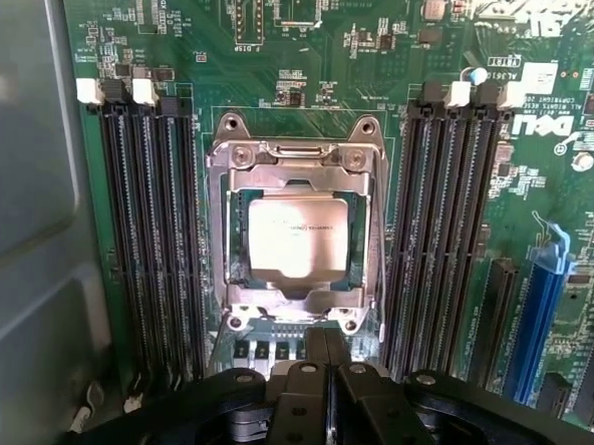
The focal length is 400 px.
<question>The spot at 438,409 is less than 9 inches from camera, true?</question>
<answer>yes</answer>
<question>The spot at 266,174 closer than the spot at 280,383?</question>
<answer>no</answer>
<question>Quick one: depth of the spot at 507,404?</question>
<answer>approx. 3.5 inches</answer>
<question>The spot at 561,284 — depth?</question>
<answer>approx. 6.8 inches</answer>
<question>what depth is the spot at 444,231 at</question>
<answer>approx. 6.8 inches</answer>
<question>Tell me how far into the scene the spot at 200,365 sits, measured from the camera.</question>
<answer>approx. 7.8 inches</answer>
